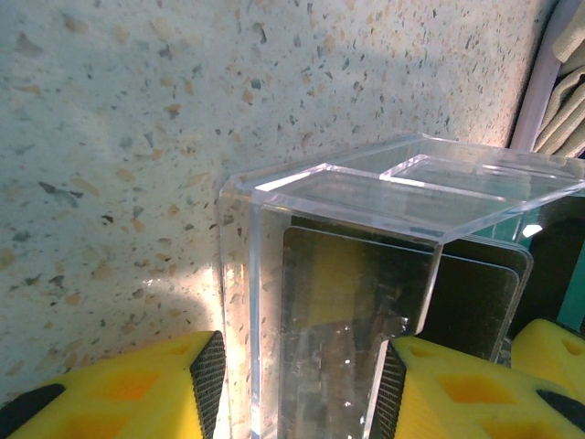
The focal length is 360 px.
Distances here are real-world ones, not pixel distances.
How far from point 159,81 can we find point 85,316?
4.8cm

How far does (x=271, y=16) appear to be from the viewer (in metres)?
0.08

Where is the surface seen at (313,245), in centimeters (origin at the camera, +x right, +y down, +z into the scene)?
(0.5, 0.6, 8.4)

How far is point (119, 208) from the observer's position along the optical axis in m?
0.07

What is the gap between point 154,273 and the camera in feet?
0.26

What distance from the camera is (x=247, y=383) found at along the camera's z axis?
0.12 metres

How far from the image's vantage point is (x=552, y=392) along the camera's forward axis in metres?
0.06

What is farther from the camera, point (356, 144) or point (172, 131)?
point (356, 144)

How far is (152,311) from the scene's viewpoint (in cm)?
8.1

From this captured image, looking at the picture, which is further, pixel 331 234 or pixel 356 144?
pixel 356 144

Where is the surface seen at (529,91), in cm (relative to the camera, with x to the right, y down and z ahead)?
(14.4, -7.7, 21.3)

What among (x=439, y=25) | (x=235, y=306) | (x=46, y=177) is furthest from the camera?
(x=439, y=25)

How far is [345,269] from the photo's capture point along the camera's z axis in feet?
0.27

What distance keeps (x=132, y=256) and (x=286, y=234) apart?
0.04 m

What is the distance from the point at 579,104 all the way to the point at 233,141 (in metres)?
0.22

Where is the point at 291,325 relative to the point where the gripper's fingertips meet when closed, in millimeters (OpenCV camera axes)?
(-2, -6, 3)

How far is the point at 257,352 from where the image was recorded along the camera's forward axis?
0.11 metres

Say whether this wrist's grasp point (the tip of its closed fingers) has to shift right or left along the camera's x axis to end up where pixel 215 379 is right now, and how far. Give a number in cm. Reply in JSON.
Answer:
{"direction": "left", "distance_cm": 2.0}

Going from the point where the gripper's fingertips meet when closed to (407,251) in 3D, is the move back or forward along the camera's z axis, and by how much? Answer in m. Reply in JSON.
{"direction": "back", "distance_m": 0.021}

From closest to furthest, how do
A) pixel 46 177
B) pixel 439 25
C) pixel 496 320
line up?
pixel 46 177
pixel 496 320
pixel 439 25

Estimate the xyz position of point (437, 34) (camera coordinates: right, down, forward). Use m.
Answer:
(0.052, -0.067, 0.127)

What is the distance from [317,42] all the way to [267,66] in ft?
0.06

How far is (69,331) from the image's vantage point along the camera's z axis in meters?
0.07

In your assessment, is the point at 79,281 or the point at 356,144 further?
the point at 356,144

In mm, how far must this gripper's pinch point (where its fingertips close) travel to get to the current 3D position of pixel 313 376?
12

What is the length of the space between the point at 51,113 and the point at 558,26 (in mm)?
245

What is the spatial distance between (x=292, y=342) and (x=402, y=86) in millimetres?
92
